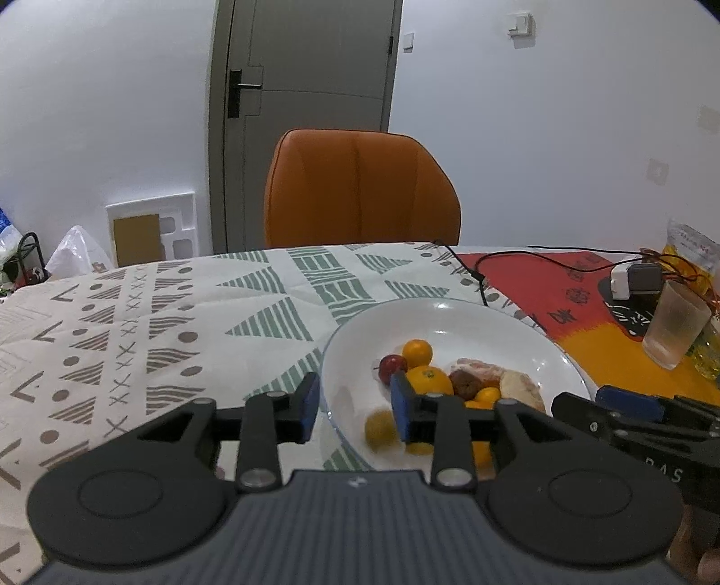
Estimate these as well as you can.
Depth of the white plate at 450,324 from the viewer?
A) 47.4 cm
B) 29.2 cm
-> B
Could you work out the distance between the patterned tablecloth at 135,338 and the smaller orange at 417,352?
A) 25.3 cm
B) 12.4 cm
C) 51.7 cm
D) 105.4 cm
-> A
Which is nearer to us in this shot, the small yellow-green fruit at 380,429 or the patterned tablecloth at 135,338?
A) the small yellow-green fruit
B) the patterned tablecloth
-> A
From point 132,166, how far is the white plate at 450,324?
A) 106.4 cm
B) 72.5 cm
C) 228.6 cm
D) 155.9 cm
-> D
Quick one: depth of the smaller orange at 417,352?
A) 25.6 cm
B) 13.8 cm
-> A
